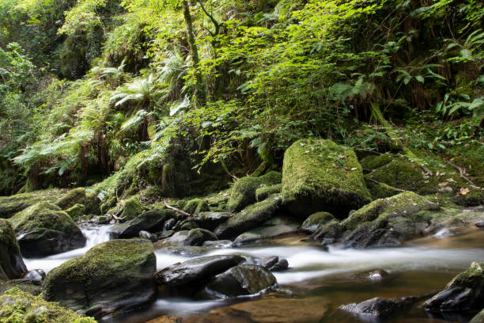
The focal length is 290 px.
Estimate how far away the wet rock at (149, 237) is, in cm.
567.2
